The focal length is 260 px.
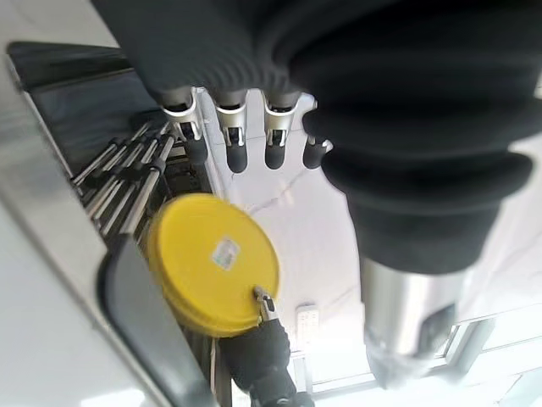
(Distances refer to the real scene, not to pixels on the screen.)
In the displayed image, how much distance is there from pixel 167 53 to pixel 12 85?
0.053 meters

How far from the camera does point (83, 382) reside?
0.097 m

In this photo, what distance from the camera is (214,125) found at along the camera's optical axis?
1.846 feet

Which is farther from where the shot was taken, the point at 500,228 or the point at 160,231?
the point at 500,228

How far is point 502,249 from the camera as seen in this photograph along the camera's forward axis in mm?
855

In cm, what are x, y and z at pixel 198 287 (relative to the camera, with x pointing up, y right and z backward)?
(-7.8, -8.5, -28.9)

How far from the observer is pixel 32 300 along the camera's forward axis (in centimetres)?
7.7

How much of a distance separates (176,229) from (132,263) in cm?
18.8

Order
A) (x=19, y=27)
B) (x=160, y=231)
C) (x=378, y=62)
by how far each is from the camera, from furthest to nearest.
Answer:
(x=160, y=231) → (x=19, y=27) → (x=378, y=62)

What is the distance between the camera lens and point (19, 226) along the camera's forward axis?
7.3 cm

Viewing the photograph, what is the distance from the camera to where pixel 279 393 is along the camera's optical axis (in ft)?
0.961

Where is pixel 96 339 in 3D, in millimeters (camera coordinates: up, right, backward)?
(-47, -69, -101)

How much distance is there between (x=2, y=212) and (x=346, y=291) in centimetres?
90.0

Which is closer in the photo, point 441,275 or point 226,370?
point 441,275

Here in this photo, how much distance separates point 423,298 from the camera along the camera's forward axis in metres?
0.066

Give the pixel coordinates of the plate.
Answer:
(213, 264)

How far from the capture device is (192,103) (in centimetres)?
12.7

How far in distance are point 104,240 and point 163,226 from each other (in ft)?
0.551
